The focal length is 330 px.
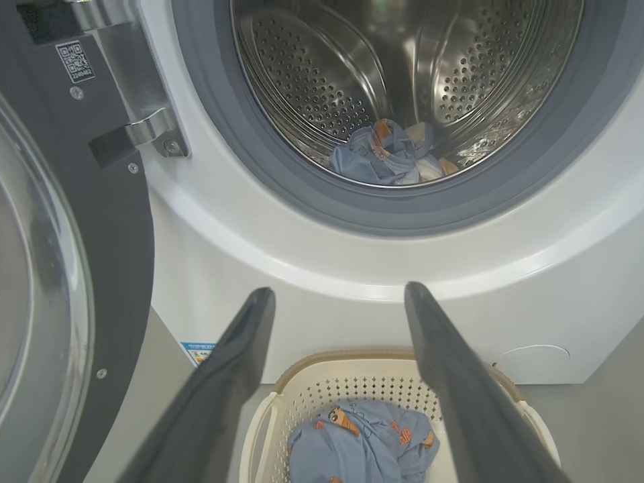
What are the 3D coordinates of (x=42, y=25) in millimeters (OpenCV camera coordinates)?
(-144, -111, 167)

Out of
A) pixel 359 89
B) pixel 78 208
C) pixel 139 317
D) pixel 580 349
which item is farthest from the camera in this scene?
pixel 359 89

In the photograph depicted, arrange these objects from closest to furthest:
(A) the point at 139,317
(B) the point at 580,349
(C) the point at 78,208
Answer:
1. (C) the point at 78,208
2. (A) the point at 139,317
3. (B) the point at 580,349

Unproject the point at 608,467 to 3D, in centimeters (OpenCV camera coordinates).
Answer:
(37.1, 29.6, 38.9)

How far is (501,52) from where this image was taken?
50.1 cm

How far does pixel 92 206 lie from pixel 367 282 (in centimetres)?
25.4

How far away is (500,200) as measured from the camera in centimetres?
28.5

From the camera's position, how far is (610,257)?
0.956 feet

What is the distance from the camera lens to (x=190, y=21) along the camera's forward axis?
0.216 meters

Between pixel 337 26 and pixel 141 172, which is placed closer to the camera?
pixel 141 172

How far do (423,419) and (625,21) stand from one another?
468 millimetres

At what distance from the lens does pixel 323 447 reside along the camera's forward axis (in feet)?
1.311

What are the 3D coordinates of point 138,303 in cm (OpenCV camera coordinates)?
(-14.0, 4.7, 26.1)

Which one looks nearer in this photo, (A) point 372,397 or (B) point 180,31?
(B) point 180,31

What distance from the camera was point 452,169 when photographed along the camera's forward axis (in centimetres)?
42.1

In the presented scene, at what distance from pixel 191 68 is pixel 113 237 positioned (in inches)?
5.11

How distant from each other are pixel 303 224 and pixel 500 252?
0.201 meters

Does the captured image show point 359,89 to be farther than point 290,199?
Yes

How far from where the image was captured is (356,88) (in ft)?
1.834

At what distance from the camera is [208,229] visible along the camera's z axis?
32.1 centimetres

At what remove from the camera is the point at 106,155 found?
8.47 inches

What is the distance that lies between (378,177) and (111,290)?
0.970 feet

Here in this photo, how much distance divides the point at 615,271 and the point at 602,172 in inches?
4.53
